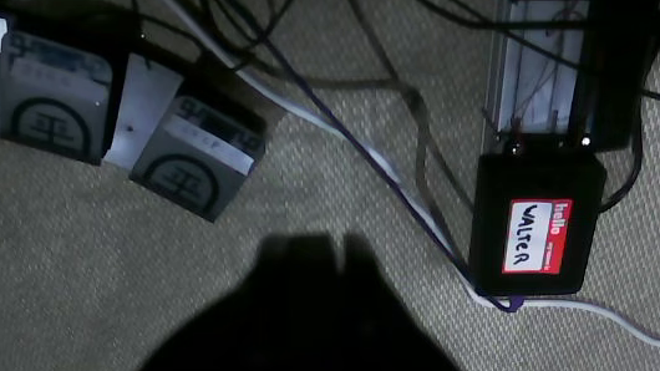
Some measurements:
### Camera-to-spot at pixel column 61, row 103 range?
55.6 centimetres

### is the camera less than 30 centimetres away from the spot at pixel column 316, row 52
No

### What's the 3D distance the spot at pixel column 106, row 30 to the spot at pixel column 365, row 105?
21.7 centimetres

